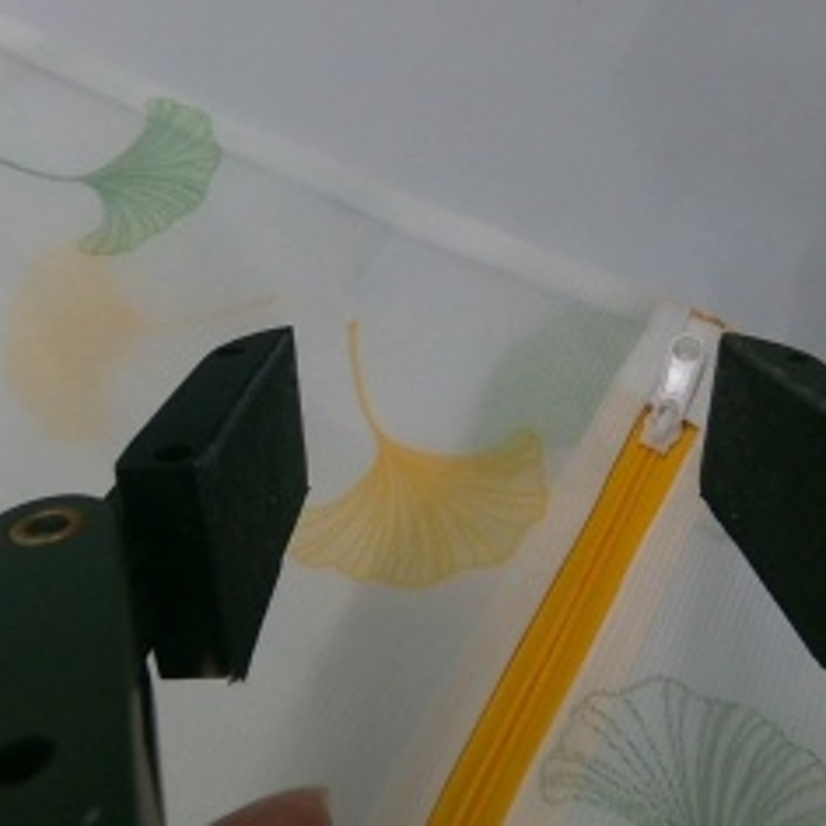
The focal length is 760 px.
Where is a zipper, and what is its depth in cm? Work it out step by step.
Location: (551, 656)
Edges: (562, 568), (615, 594)
Apparent size = √((615 − 562)² + (594 − 568)²) = 59 px
Physical size ≈ 1.1 cm
Depth = focal length × physical size / apparent size = 760 × 1.1 / 59 = 14.2 cm
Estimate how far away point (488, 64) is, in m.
0.223
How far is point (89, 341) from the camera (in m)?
0.167
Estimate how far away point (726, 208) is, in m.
0.198
